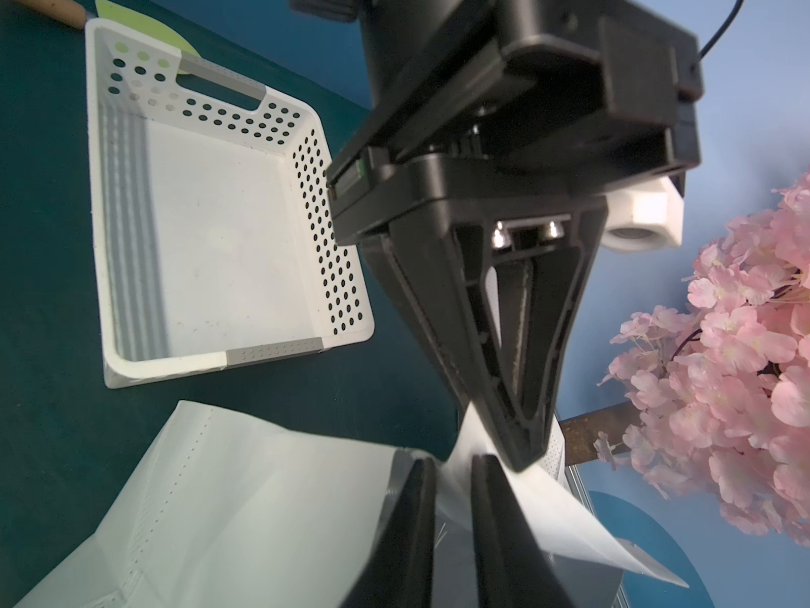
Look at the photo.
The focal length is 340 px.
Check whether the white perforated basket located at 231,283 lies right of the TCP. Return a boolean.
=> False
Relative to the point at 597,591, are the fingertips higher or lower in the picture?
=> Higher
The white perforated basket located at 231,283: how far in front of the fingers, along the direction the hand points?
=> 0.265 m
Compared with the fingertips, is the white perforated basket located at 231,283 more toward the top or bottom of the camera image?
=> Top
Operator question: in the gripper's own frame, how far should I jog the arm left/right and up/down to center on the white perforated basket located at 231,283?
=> 0.237 m left, 0.072 m down
